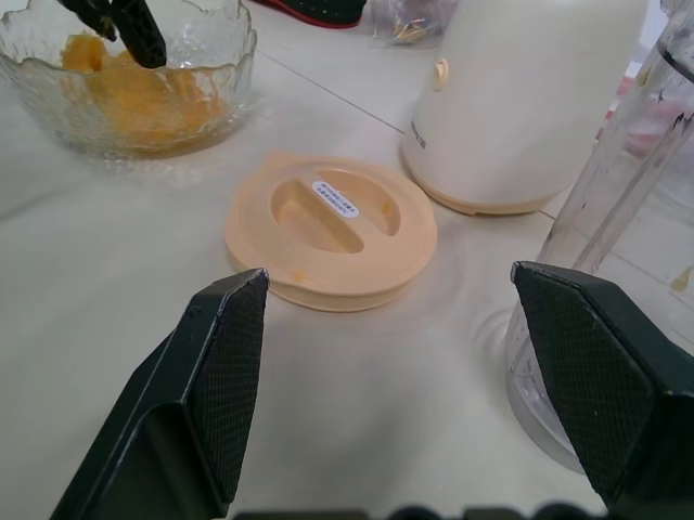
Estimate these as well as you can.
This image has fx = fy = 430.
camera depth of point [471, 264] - 28.3 cm
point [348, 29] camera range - 58.1 cm
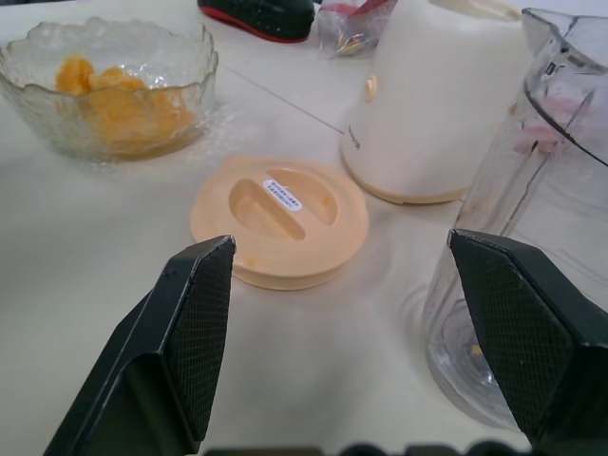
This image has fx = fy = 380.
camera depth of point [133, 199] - 29.1 cm
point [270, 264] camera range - 24.8 cm
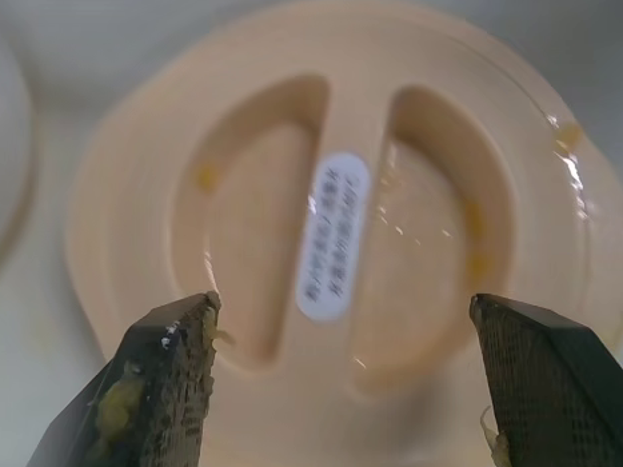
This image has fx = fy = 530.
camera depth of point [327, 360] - 11.8 cm
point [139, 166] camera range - 14.2 cm
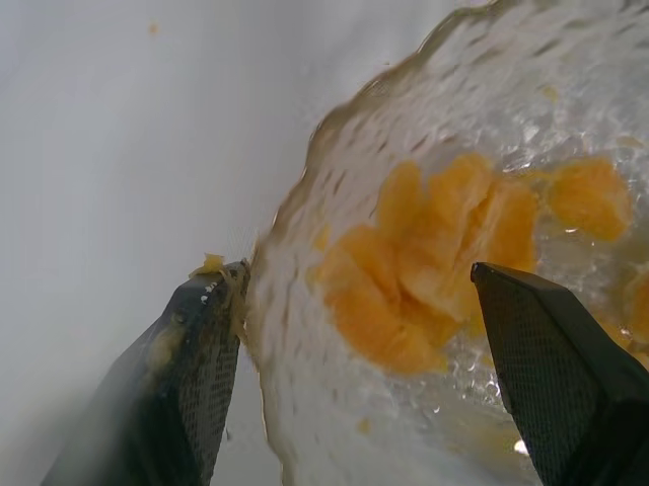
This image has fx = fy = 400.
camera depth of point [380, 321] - 14.0 cm
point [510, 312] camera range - 8.6 cm
